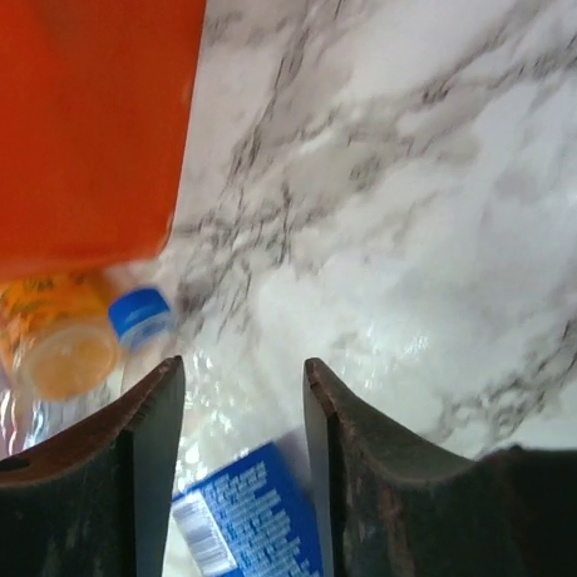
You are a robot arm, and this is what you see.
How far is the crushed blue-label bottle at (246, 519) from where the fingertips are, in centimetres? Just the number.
9.2
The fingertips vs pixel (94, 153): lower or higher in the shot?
lower
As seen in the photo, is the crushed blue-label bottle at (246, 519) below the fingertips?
yes
